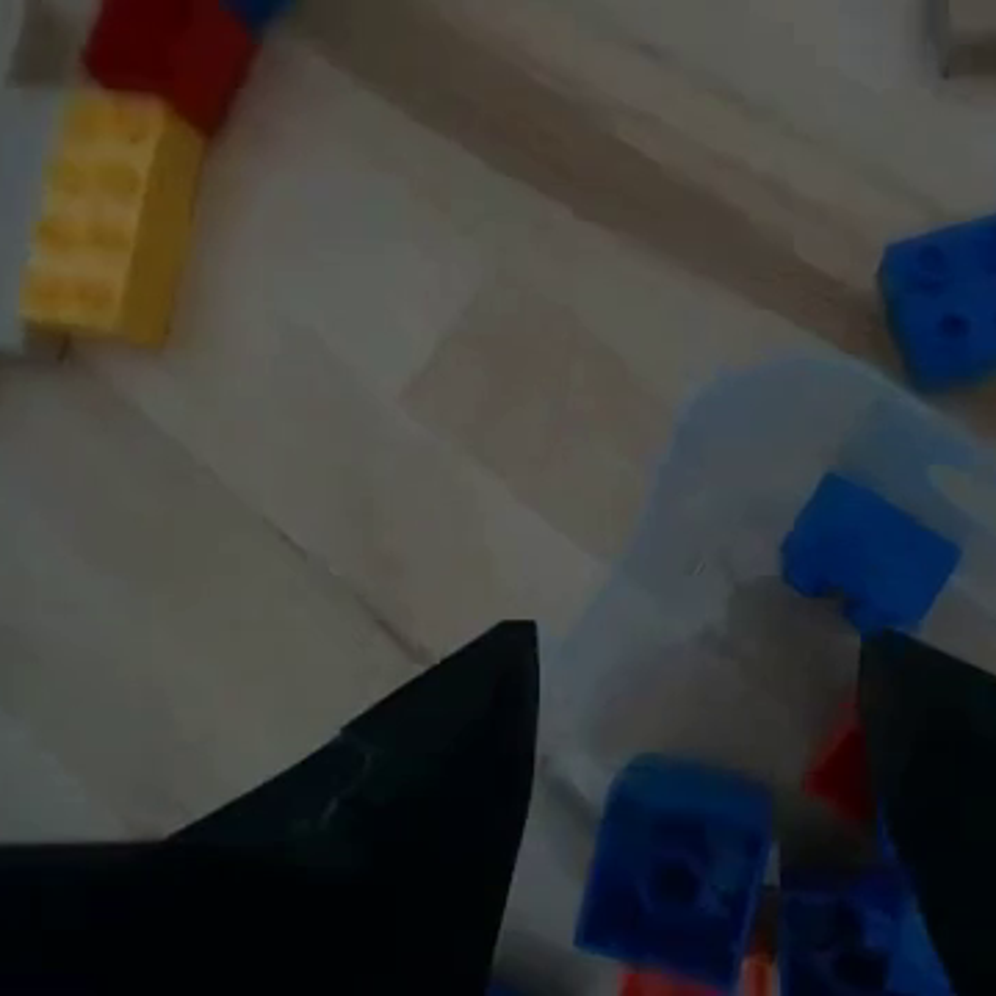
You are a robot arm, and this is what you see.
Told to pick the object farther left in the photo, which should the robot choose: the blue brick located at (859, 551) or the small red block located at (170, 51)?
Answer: The small red block.
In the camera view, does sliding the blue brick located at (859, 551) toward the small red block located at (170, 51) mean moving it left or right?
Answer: Left.
